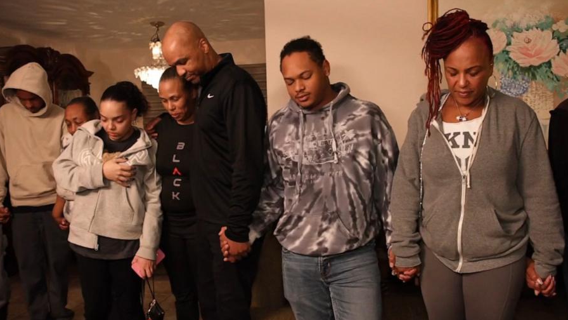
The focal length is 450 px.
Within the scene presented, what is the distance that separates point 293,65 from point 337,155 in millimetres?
319

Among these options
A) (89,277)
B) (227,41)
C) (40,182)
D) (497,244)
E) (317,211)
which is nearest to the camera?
(497,244)

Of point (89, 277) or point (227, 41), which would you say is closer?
point (89, 277)

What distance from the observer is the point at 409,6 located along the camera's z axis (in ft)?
6.86

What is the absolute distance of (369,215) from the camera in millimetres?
1438

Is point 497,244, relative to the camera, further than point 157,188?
No

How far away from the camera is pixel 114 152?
1.91 m

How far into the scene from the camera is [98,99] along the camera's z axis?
5757mm

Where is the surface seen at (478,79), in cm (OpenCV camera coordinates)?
(53, -22, 122)

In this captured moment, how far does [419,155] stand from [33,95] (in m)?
2.09

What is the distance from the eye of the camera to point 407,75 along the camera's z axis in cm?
212

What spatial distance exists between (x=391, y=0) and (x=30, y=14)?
11.8 feet

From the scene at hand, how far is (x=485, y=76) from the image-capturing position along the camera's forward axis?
1.23 m

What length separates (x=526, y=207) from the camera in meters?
1.24

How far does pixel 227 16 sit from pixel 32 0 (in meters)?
1.65

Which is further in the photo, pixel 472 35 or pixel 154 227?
pixel 154 227

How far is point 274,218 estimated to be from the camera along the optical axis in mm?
1595

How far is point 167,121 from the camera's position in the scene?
6.42 feet

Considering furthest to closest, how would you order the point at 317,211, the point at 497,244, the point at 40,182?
the point at 40,182 > the point at 317,211 > the point at 497,244

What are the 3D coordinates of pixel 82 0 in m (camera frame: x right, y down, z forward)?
(-1.67, -1.32, 3.77)

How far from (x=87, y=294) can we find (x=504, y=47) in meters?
2.09

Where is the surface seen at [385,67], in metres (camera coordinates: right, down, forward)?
(0.48, -0.44, 2.12)

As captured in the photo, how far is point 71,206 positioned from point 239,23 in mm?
3064
